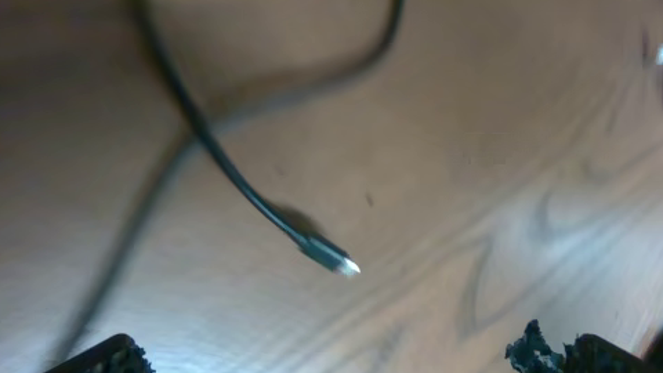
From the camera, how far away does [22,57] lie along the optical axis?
162 millimetres

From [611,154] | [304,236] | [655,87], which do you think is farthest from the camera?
[655,87]

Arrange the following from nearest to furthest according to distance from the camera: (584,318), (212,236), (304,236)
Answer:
1. (212,236)
2. (304,236)
3. (584,318)

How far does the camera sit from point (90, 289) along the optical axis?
168 mm

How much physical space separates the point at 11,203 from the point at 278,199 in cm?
9.8

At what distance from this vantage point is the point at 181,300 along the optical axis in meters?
0.184

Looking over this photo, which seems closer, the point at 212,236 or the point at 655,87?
the point at 212,236

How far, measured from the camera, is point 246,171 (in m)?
0.201

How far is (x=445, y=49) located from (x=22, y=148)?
21.8 centimetres

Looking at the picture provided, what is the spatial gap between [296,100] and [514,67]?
171 millimetres

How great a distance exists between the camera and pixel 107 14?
0.580 ft

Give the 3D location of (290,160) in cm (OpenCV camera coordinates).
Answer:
(-1.9, -1.2, 21.2)

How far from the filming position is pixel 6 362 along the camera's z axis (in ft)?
0.504

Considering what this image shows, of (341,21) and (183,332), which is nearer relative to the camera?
(183,332)

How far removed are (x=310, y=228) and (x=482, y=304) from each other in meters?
0.132

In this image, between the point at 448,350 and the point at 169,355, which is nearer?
the point at 169,355

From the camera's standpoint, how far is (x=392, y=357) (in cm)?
23.6

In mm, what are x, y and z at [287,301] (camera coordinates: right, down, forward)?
(-20, 54, 207)

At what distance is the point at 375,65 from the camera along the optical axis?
241 millimetres

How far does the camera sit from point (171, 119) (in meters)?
0.187

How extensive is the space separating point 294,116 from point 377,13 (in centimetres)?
8.0

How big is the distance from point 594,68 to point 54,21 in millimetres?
370

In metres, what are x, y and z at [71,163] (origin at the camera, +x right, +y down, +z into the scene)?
(-0.094, -0.008, 0.167)
